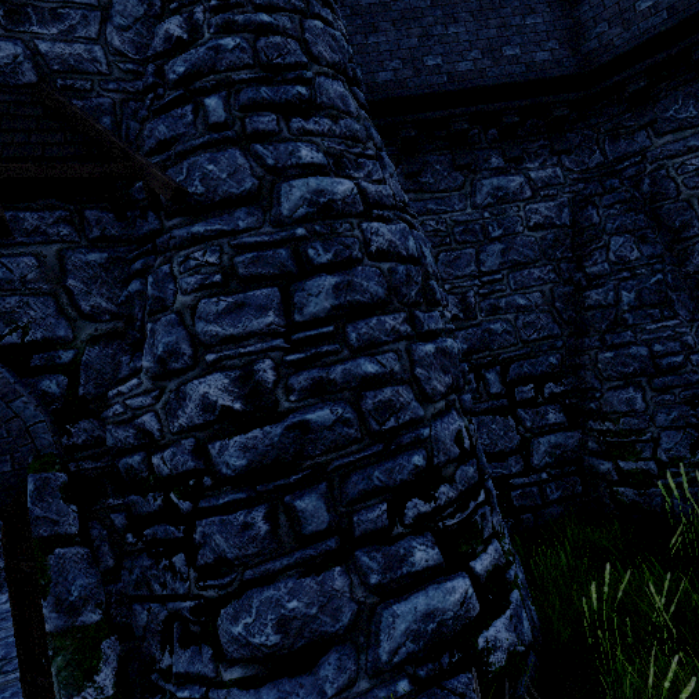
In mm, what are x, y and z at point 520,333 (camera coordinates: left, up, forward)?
(-3228, 306, 8178)

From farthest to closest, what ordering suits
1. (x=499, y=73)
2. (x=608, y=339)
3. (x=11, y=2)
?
(x=499, y=73) > (x=608, y=339) > (x=11, y=2)

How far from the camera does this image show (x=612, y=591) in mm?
4448

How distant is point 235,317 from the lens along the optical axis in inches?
160

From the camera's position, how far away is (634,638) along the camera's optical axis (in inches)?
171

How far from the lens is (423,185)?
27.3ft

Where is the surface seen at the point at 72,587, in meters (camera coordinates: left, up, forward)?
(2.47, -2.13, 4.09)

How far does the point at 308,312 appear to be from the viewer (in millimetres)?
4179

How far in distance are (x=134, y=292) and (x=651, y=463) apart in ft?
25.2

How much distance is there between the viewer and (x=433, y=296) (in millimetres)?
4988

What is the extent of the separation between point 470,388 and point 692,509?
3.78m

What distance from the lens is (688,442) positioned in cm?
663

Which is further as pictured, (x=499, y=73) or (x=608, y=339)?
(x=499, y=73)

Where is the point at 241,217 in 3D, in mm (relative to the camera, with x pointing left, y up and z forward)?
(1041, 1284, 4333)

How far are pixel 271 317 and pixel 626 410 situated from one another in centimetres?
624

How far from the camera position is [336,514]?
4.10m

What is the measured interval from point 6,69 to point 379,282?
4.37m

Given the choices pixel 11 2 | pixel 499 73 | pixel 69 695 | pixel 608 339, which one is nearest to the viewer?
pixel 69 695

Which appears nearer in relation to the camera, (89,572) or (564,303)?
(89,572)

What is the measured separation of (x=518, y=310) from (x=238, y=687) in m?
7.05

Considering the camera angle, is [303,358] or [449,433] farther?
[449,433]

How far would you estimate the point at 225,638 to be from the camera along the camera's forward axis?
12.5ft

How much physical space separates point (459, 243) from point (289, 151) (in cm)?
456
